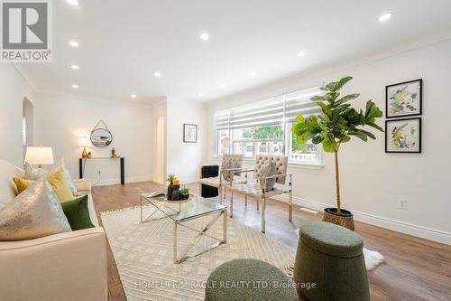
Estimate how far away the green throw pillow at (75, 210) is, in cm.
125.5
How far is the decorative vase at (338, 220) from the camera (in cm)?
208.6
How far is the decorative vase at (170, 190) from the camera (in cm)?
237.1
